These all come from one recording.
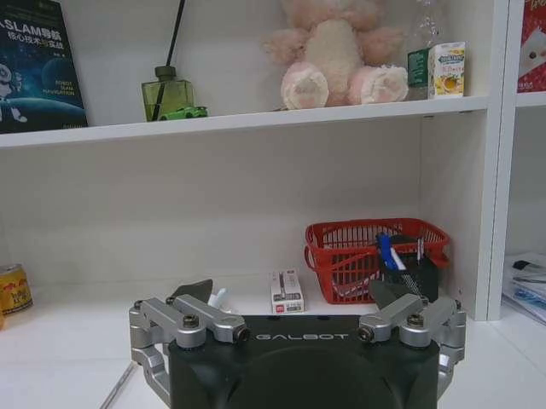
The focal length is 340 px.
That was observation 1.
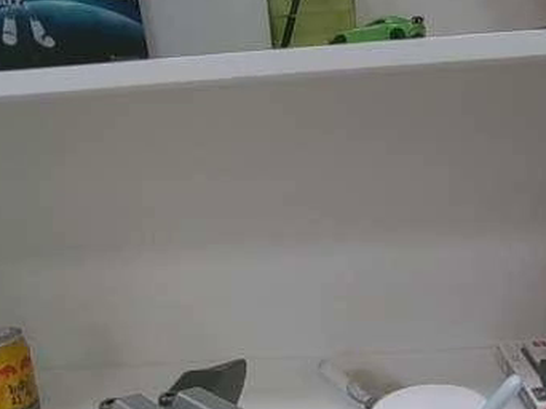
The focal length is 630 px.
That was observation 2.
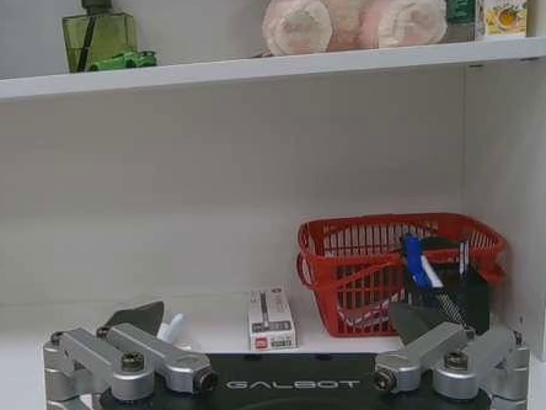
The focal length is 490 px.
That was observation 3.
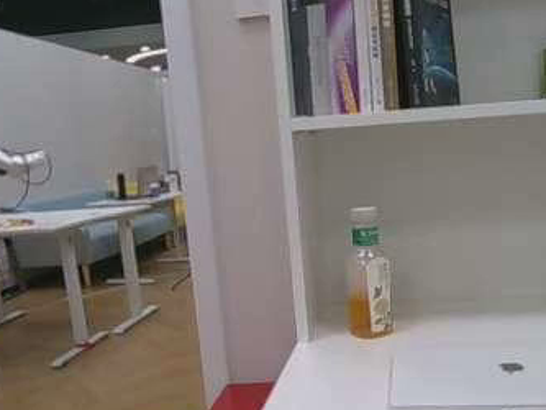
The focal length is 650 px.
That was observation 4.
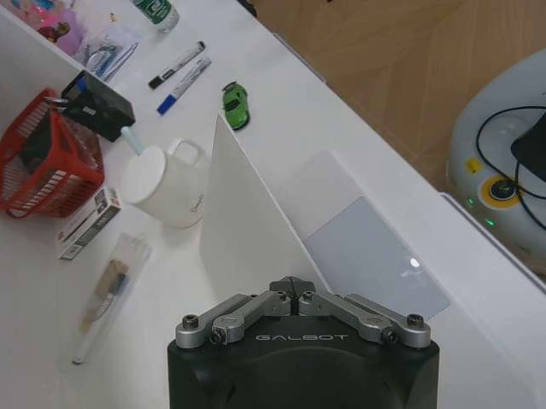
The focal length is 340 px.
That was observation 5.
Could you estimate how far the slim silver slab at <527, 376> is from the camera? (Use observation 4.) I'd say 756 mm.
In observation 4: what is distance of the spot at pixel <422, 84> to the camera 979 mm.
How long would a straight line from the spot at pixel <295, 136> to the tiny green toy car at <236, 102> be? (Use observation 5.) About 126 mm.
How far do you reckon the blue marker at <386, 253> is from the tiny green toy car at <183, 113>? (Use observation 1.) They're about 388 mm apart.
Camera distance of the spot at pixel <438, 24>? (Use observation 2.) 667 mm or so.
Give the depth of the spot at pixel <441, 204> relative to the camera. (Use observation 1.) Approximately 624 mm.
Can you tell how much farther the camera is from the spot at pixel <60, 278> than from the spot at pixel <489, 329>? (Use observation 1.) My estimate is 298 mm.
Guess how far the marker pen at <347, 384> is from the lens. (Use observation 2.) Depth: 642 mm.
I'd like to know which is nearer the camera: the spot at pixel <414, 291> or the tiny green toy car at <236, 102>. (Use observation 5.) The spot at pixel <414, 291>, by the look of it.
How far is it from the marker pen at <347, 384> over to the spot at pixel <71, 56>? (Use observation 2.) 417 mm
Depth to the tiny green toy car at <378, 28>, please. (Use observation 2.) 509 mm or so.
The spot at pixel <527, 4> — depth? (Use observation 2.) It's 642 mm away.
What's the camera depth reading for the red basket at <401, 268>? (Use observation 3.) The depth is 582 mm.
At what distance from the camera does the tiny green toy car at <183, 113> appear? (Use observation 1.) Depth: 530 mm.
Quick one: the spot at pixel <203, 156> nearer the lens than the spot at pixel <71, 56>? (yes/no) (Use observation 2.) no
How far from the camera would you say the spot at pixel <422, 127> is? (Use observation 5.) Looks like 1145 mm.
